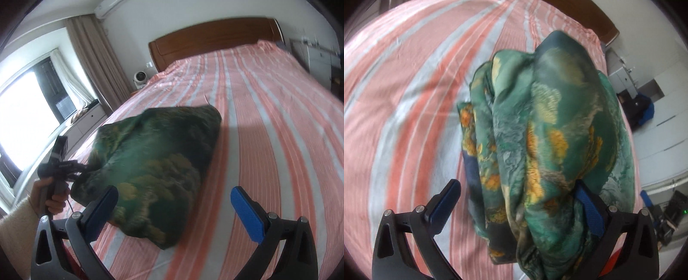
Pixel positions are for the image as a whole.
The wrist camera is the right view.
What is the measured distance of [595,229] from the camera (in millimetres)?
61

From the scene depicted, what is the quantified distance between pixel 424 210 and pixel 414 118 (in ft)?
0.362

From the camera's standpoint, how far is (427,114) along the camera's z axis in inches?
5.18

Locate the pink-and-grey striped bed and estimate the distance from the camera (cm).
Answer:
[409,90], 12.4 cm

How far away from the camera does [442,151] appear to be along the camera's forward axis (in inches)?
5.12

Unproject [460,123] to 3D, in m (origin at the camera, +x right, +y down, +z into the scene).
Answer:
(-0.065, -0.025, 0.149)

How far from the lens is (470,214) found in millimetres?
123

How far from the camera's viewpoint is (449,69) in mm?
163

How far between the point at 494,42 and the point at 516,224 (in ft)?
1.099

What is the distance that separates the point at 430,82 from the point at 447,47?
100mm

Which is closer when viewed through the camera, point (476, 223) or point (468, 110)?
point (476, 223)

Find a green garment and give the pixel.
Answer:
[537,137]

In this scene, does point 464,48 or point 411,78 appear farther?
point 464,48

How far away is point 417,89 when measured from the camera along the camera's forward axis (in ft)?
0.431

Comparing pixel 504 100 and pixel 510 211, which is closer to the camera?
pixel 510 211

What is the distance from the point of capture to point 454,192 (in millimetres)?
97

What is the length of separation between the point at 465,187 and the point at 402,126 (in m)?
0.103

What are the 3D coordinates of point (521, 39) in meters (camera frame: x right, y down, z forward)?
(0.020, -0.326, 0.324)

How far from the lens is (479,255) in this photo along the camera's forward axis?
0.108m
